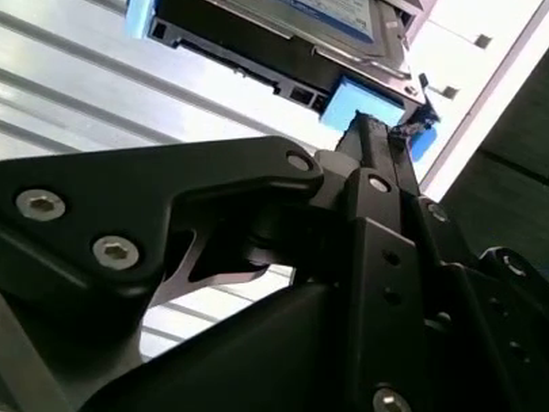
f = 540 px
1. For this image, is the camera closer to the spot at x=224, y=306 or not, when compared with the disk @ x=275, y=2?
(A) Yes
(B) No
(B)
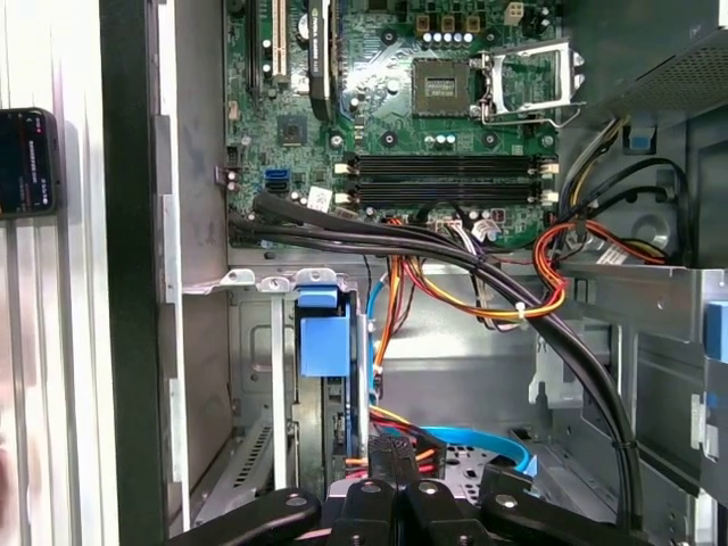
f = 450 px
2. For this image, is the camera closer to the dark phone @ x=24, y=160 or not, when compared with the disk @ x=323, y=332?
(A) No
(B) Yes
(A)
